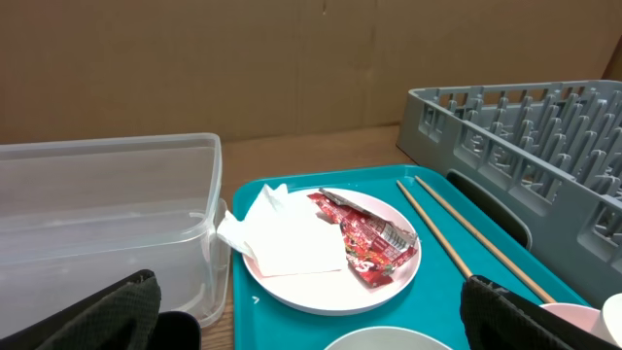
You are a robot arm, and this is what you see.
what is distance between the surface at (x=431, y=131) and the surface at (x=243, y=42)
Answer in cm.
34.3 centimetres.
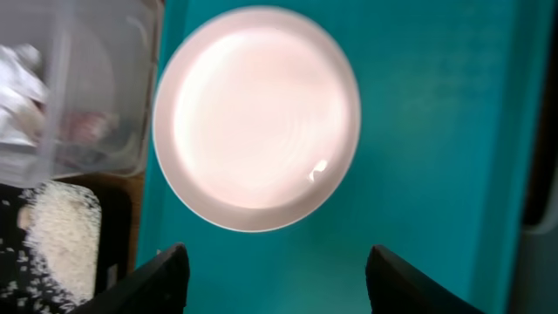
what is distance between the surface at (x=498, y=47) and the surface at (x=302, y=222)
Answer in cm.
19.4 centimetres.
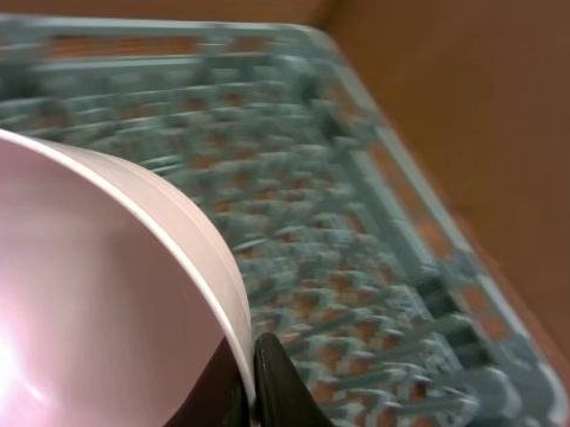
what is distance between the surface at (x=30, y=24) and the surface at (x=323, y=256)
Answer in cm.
33.9 centimetres.
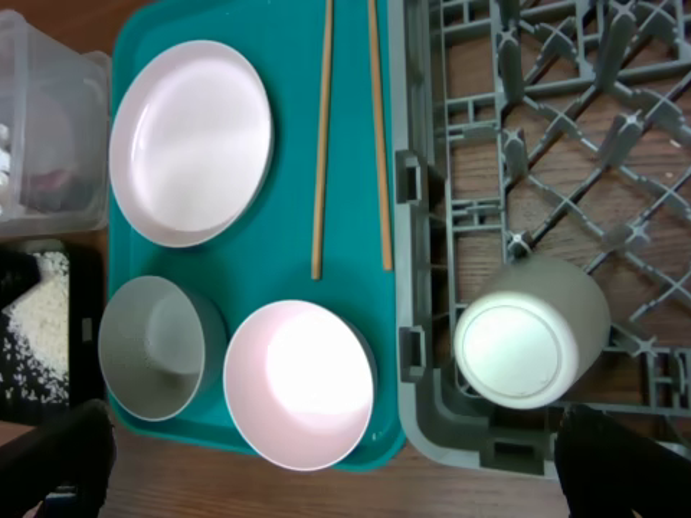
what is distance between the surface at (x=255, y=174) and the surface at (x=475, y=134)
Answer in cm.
18.5 centimetres.
